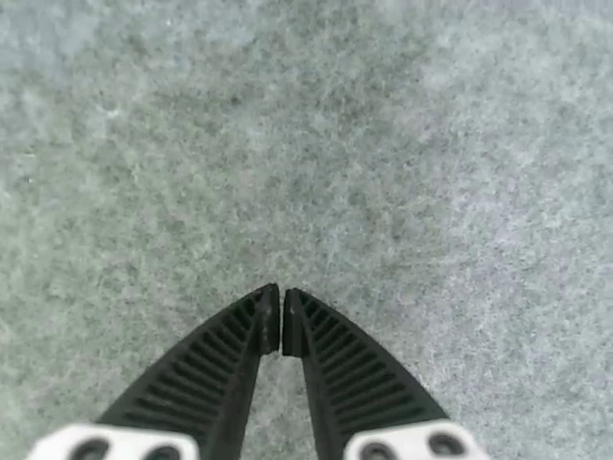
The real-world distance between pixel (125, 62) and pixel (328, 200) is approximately 2.7 inches.
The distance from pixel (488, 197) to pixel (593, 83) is 1.9 inches.
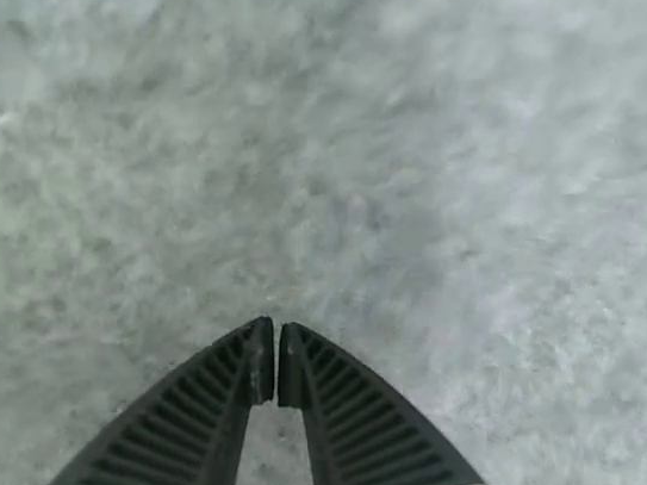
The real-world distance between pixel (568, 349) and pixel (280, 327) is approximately 3.0 inches.
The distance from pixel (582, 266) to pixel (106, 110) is 4.9 inches.
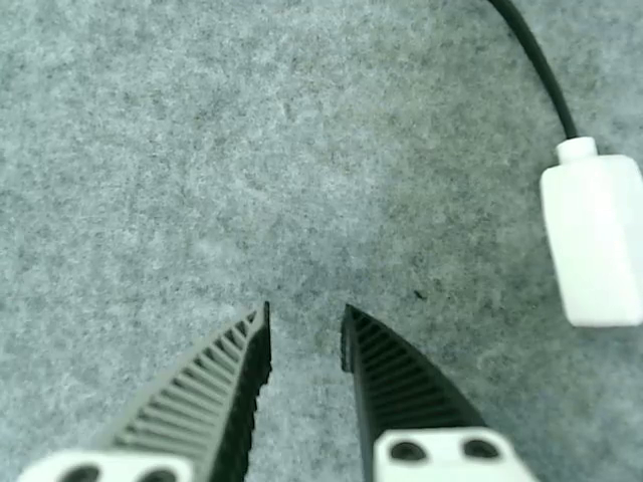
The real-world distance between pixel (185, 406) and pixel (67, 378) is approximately 3.3 inches.
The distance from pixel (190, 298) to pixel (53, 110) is 3.1 inches.
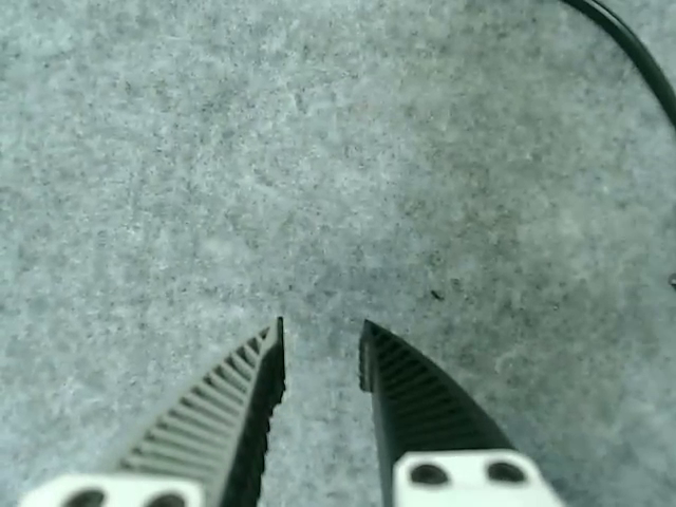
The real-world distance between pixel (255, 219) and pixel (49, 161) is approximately 2.6 inches.
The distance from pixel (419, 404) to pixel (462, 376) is 2.6 inches.
